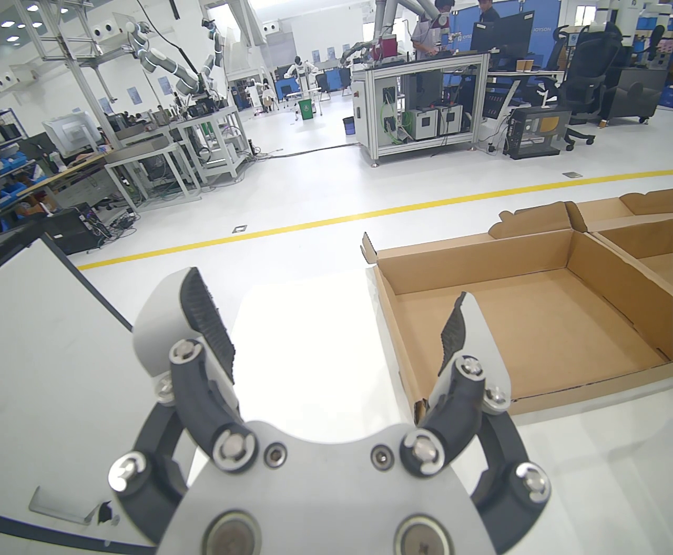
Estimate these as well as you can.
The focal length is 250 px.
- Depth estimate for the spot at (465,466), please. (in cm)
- approx. 22.6 cm
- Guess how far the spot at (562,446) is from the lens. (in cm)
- approx. 22.0 cm
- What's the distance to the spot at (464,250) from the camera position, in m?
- approx. 0.385 m
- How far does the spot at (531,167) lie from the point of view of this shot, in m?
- approx. 2.242 m
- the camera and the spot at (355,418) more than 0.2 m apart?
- yep
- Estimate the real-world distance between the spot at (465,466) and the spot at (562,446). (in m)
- approx. 0.098 m
